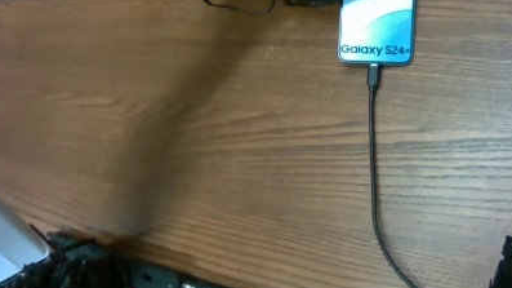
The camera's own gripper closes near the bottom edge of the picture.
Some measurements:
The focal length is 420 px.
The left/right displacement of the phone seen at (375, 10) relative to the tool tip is 8.7 centimetres to the right.
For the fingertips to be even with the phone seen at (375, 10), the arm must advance 37.6 centimetres.
